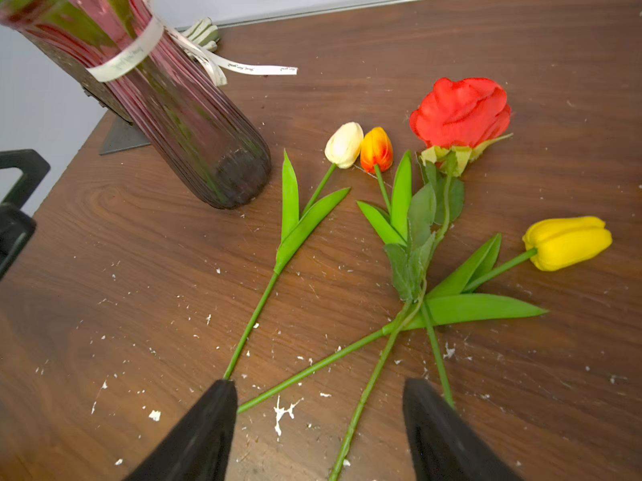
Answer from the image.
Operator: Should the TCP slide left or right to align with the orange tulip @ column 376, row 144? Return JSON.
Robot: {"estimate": "right"}
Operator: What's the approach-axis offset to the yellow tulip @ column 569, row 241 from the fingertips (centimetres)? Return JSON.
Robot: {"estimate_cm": 10.3}
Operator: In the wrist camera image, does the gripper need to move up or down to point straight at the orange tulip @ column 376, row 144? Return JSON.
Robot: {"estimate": "up"}
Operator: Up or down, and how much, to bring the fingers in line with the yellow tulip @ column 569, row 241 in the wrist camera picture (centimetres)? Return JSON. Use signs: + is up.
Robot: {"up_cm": 0.6}
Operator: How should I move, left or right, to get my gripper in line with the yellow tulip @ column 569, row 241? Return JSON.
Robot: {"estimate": "right"}
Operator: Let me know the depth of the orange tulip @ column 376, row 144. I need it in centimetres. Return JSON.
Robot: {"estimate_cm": 27.5}
